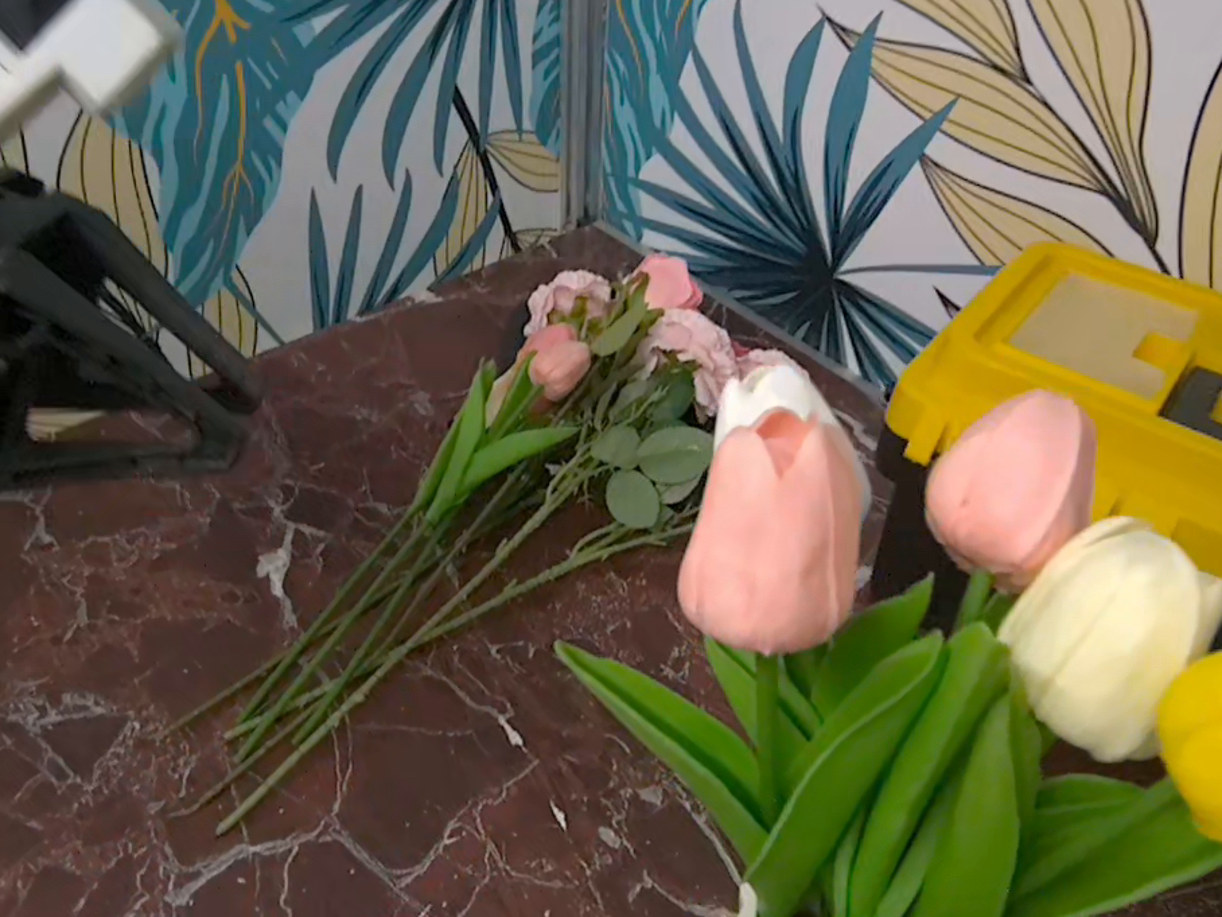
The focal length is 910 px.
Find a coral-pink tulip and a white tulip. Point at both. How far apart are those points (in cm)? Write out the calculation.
Coral-pink tulip: pixel (668, 279), depth ≈ 67.6 cm
White tulip: pixel (1116, 616), depth ≈ 17.8 cm
Difference across the image ≈ 15.6 cm
Depth difference = 67.6 - 17.8 = 49.8 cm
Total distance = √(difference across the image² + depth difference²) = √(15.6² + 49.8²) = 52.2 cm
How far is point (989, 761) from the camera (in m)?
0.186
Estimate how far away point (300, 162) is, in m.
0.786
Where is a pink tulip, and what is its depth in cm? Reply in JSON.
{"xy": [1008, 497], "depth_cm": 19.8}
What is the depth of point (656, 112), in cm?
86.4
